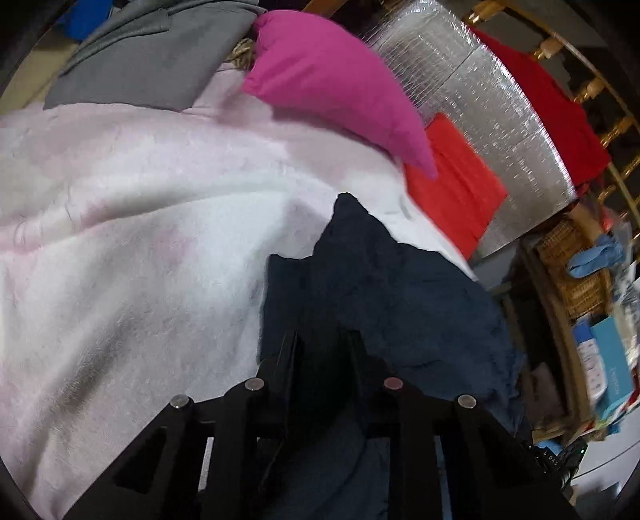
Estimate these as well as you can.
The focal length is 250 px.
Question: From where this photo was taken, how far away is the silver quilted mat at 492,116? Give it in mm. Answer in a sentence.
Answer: The silver quilted mat at 492,116 sits about 560mm away.

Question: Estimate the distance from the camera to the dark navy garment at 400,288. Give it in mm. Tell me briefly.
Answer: 226mm from the camera.

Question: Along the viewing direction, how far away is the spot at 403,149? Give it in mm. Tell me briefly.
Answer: 375mm, roughly.

